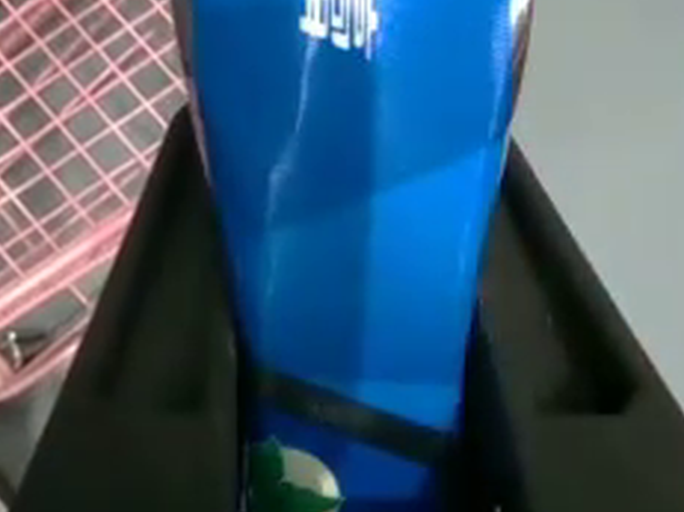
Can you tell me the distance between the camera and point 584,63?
1274 mm

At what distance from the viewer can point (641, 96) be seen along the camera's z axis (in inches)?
50.81

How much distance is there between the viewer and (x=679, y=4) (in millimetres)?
1311

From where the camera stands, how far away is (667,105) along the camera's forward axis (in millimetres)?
1299

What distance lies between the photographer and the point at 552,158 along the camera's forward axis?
1255 millimetres
